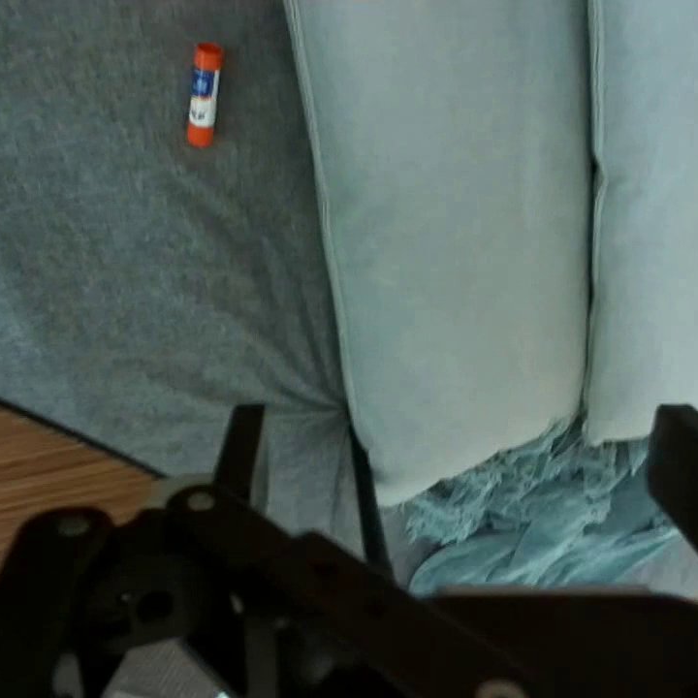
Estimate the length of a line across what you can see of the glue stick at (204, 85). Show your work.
True span: about 11.1 cm
Edge pixels: (199, 148), (209, 43)
Span in pixels = sqrt((209 - 199)^2 + (148 - 43)^2) = 105 px
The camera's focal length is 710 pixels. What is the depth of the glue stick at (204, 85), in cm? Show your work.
Distance = focal length * true span / span in pixels = 710 * 11.1 / 105 = 75.1 cm
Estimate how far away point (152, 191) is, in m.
0.81
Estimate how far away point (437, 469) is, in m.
0.92
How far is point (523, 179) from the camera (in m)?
0.72
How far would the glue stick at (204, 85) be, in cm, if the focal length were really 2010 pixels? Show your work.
Distance = focal length * true span / span in pixels = 2010 * 11.1 / 105 = 212.5 cm
